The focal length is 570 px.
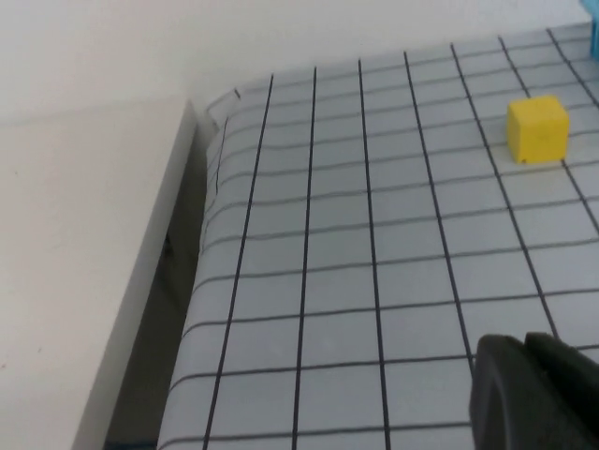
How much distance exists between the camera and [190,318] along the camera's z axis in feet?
1.320

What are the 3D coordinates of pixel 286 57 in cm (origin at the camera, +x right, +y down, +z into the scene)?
(-1.8, -20.5, 67.1)

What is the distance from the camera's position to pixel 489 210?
0.427 m

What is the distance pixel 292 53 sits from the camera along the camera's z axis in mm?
668

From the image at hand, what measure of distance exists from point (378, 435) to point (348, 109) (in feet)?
1.197

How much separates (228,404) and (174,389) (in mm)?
43

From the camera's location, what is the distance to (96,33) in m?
0.655

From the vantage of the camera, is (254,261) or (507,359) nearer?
(507,359)

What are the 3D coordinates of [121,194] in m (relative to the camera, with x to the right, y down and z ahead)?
(-0.175, -0.036, 0.554)

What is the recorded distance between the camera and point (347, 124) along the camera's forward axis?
22.11 inches

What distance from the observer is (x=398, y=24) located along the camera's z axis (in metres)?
0.643

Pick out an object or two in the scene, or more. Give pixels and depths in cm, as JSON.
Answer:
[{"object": "yellow cube", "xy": [538, 127], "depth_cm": 44.1}]

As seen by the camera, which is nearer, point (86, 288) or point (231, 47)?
point (86, 288)

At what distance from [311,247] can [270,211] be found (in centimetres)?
6.3

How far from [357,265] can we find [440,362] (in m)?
0.099

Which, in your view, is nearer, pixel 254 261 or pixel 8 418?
pixel 8 418

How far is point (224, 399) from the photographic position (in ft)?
1.113

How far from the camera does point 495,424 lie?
3.94 inches
